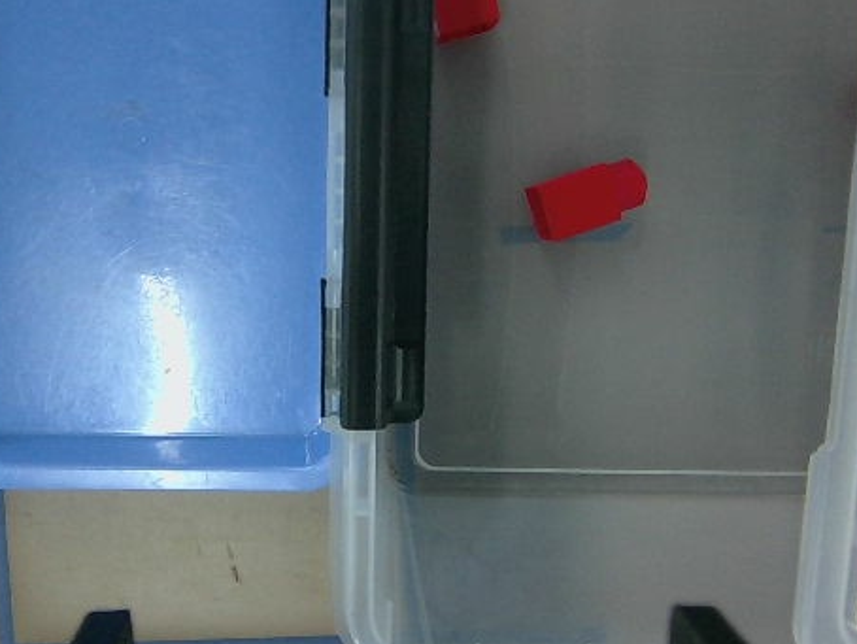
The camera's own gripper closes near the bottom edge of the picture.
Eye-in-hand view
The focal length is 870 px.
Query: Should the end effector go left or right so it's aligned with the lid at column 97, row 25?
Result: Left.
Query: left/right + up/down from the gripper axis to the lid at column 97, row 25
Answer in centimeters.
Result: Left by 14.5 centimeters, up by 17.5 centimeters.
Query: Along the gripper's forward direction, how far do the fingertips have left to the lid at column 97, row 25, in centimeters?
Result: 33.8 centimeters.
